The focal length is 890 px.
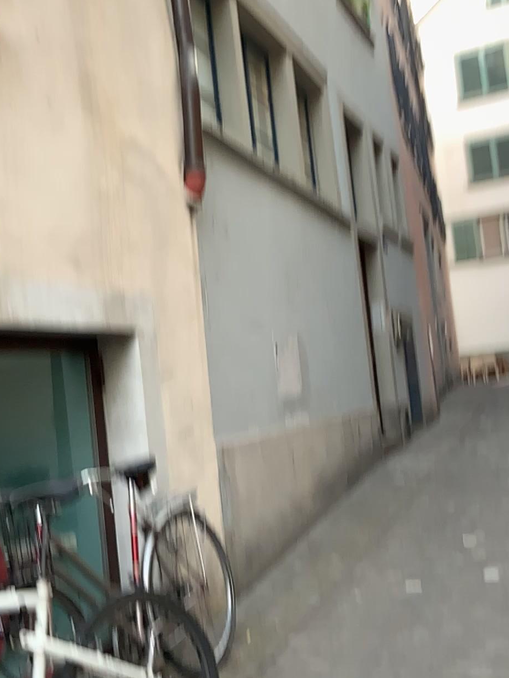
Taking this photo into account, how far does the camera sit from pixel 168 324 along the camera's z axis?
4313 mm

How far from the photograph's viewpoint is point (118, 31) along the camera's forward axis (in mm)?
4185

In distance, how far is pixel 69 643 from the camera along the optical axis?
3.25m

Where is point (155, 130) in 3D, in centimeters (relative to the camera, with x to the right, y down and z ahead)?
(-50, -105, 446)

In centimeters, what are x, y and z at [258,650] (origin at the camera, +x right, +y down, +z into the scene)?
(2, 137, 390)

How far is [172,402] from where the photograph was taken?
426 centimetres

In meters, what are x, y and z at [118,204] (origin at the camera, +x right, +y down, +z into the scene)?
(-0.61, -0.60, 3.95)

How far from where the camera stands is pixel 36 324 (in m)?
3.34

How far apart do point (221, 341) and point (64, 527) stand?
1.51m

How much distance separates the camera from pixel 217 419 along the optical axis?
480cm

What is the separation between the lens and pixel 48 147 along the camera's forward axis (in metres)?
3.50

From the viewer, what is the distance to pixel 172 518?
13.0 feet

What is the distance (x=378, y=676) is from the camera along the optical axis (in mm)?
3505
